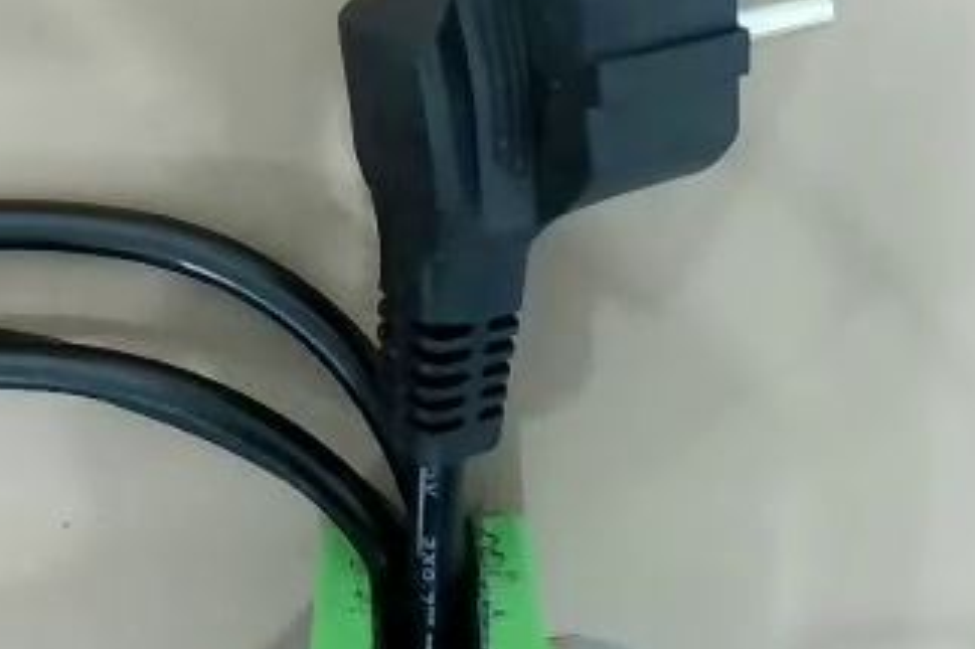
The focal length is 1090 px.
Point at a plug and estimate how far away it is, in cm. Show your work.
Pixel: (544, 58)
Edges: (344, 8), (589, 200)
Apparent size = √((589 − 344)² + (200 − 8)²) = 311 px
Real size ≈ 3.3 cm
Depth = focal length × real size / apparent size = 1090 × 3.3 / 311 = 11.6 cm
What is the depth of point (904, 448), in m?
0.165
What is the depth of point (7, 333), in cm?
14.4
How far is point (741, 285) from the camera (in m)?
0.153
